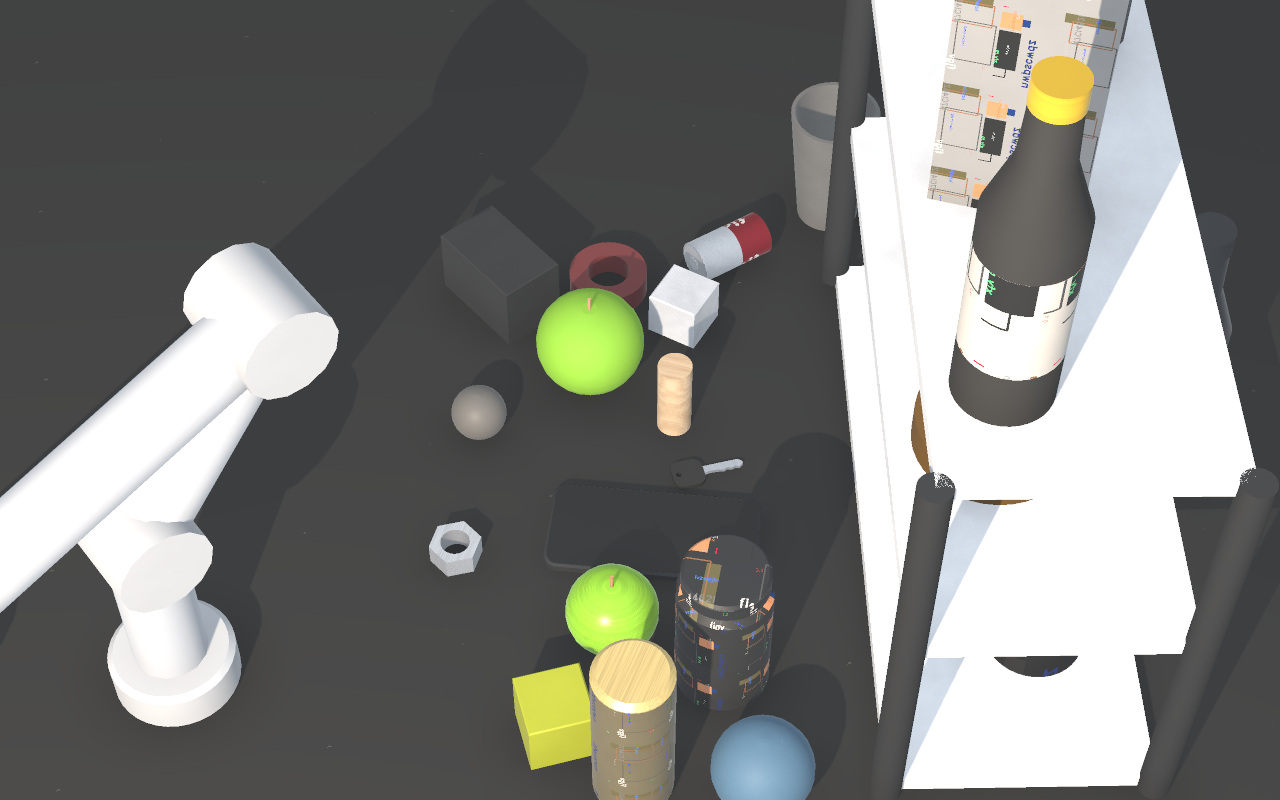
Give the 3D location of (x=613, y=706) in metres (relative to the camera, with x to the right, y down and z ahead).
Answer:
(-0.016, 0.183, 1.361)

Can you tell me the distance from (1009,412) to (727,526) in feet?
1.29

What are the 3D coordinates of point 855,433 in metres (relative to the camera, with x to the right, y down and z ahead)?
(0.156, 0.024, 1.645)

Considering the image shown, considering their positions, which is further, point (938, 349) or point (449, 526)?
point (449, 526)

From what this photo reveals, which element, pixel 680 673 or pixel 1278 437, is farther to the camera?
pixel 1278 437

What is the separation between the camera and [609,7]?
6.408ft

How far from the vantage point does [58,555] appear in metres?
1.31

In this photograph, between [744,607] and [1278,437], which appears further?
[1278,437]

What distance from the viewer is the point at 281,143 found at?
1.85m

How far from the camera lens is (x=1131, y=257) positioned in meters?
1.33

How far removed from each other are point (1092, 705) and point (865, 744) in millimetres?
152

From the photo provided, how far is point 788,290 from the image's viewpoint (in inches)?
68.81

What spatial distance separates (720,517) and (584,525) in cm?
9.6

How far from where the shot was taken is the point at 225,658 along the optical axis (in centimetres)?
149.6

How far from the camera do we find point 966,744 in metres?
1.48

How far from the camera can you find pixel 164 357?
4.340 feet

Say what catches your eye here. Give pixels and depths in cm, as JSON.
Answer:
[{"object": "key", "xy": [698, 472], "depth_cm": 163.2}]

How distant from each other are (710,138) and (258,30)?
0.40 metres
